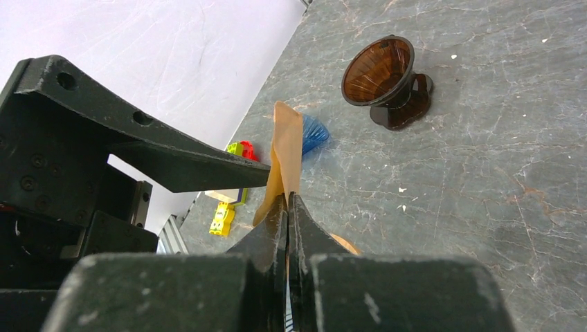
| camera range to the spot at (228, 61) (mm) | 782 |
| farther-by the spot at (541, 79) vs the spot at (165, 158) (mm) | 173 |
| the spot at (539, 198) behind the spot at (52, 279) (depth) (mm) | 159 |
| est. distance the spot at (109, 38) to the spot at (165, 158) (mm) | 641 |
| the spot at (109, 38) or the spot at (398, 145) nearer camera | spot at (398, 145) |
